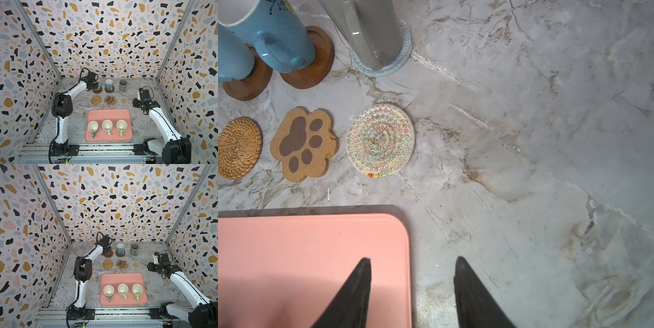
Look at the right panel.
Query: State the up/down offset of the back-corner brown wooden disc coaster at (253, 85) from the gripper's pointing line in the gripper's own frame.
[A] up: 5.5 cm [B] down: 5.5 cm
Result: A
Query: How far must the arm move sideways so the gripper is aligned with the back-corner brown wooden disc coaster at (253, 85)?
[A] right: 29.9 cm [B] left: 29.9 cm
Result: B
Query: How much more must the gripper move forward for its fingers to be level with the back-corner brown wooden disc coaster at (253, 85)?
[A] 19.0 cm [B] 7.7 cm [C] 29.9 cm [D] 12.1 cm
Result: C
